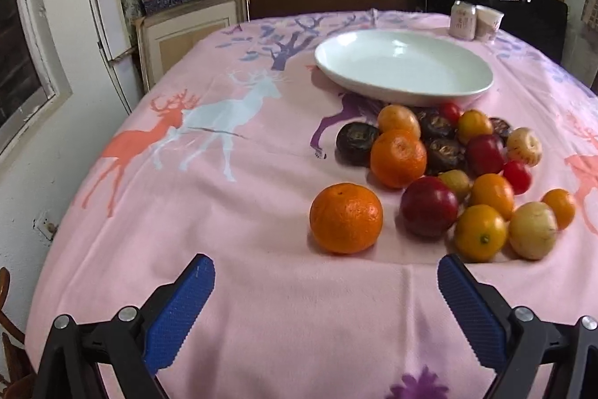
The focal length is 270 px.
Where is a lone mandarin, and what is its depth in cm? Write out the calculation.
Location: (346, 218)
Endpoints: (309, 219), (383, 219)
Apparent size = 383 − 309 = 74 px
Real size ≈ 4.5 cm
Distance from the camera = focal length × real size ÷ apparent size = 270 × 4.5 ÷ 74 = 16.4 cm
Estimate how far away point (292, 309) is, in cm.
14.2
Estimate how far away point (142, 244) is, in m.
0.17
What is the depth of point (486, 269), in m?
0.14
